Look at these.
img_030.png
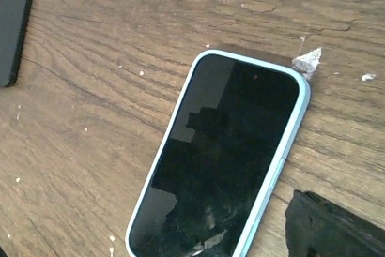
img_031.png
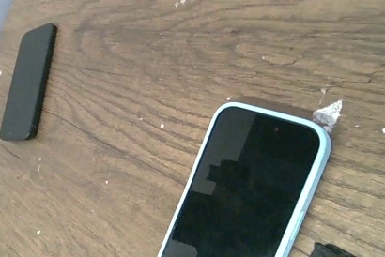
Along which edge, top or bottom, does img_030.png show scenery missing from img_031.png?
bottom
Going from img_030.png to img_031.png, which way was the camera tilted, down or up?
up
